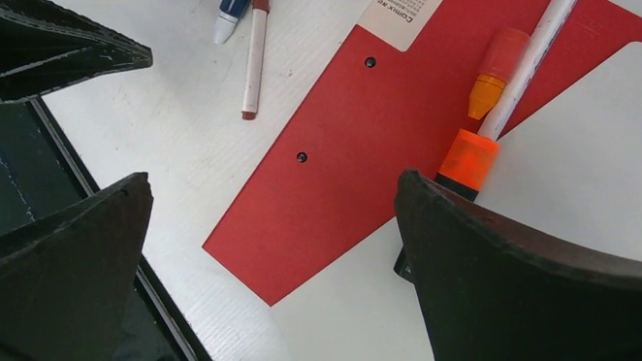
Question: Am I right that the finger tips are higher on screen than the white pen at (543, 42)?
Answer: no

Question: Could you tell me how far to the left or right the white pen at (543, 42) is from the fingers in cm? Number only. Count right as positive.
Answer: 16.6

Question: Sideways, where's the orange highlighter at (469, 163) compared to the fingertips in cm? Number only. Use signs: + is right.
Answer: 12.3

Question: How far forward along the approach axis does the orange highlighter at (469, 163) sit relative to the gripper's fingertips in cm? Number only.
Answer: 7.0

